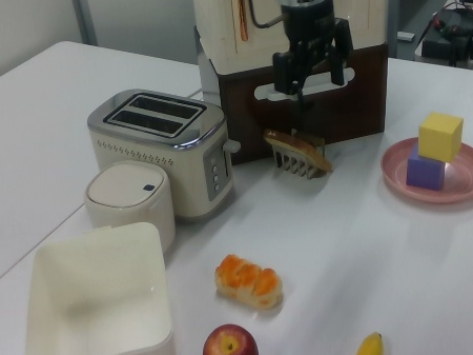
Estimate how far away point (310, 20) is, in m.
0.886
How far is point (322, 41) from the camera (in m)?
0.940
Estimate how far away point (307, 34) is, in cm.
89.7
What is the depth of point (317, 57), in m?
0.945
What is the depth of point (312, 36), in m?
0.898
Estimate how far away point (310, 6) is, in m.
0.886
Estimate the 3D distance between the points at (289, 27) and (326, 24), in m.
0.052
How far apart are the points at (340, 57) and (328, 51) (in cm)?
3.2
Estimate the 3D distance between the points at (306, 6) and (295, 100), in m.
0.139
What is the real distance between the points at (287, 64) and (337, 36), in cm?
12.8
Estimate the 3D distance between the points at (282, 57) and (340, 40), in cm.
14.1
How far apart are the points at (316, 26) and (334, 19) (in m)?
0.037
